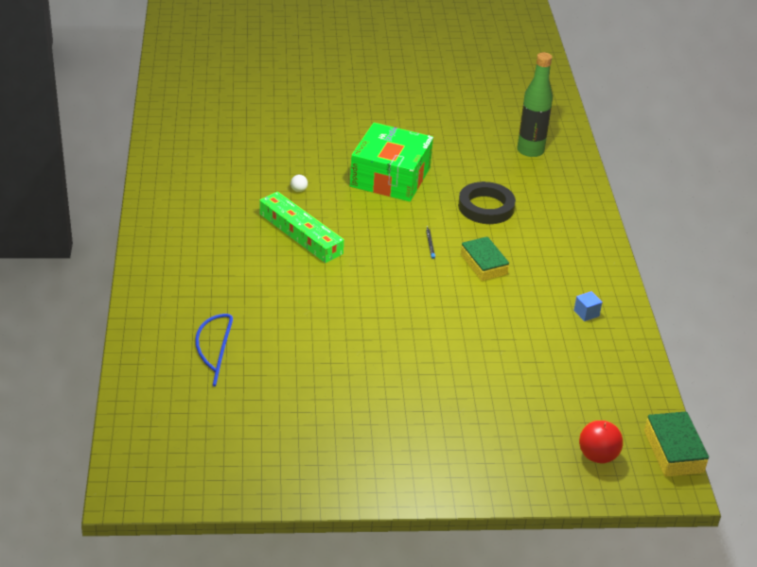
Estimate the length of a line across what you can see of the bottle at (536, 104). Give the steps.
True span: about 5.9 cm
Opposite edges: (523, 102), (551, 107)
Apparent span = sqrt((551 - 523)^2 + (107 - 102)^2) = 28 px
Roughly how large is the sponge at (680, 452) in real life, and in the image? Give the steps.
True span: about 11.6 cm
Opposite edges: (662, 413), (690, 474)
Apparent span = sqrt((690 - 662)^2 + (474 - 413)^2) = 67 px
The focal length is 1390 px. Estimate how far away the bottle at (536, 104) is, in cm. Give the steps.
Distance from the camera = focal length * true span / apparent span = 1390 * 5.9 / 28 = 292.9 cm
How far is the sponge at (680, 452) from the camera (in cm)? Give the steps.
Distance from the camera = focal length * true span / apparent span = 1390 * 11.6 / 67 = 240.7 cm
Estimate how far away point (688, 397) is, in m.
3.477
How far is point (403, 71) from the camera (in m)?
3.251
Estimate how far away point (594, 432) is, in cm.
227.6
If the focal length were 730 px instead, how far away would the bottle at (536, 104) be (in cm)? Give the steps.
Distance from the camera = focal length * true span / apparent span = 730 * 5.9 / 28 = 153.8 cm
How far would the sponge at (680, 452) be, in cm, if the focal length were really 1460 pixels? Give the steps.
Distance from the camera = focal length * true span / apparent span = 1460 * 11.6 / 67 = 252.8 cm
